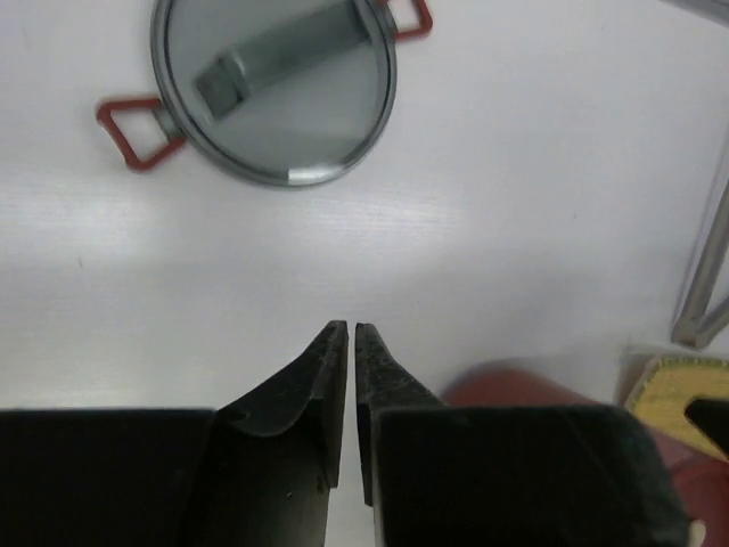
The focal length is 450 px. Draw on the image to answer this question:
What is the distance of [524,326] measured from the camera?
1.232 feet

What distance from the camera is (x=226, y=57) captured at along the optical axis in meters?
0.228

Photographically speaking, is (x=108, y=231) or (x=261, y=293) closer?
(x=108, y=231)

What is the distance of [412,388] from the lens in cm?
8.7

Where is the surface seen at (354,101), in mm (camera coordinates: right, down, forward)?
(-8, -115, 288)

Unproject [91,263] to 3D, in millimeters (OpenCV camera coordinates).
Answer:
(-153, -9, 246)

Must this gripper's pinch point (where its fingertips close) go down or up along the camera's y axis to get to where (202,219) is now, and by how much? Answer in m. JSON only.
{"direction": "up", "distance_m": 0.052}

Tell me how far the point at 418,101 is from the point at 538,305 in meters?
0.195

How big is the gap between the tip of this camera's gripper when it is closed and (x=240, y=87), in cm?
15.4

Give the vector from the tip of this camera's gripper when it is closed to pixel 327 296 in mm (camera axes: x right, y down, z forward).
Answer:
(-21, -5, 153)

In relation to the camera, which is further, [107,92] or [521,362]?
[521,362]

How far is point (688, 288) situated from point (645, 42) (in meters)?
0.244

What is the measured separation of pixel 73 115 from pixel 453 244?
0.250 meters

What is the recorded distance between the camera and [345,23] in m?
0.249

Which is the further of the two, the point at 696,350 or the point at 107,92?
the point at 696,350

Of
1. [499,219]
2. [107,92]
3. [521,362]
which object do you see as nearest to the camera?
[107,92]

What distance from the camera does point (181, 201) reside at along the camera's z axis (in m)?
0.259

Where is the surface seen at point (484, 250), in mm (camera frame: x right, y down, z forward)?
(91, -23, 348)

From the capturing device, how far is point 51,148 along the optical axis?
0.230 m

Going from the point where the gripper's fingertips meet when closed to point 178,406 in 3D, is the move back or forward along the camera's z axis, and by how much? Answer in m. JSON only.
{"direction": "back", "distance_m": 0.070}

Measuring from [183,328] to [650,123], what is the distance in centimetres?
42.4

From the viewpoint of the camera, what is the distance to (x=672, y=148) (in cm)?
41.4

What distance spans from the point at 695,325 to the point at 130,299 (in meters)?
0.501

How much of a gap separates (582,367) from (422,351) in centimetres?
35.6

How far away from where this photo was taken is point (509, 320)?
368 millimetres

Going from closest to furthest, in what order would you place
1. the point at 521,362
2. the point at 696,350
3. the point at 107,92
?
the point at 107,92 → the point at 521,362 → the point at 696,350

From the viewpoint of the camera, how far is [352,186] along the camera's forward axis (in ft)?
0.977
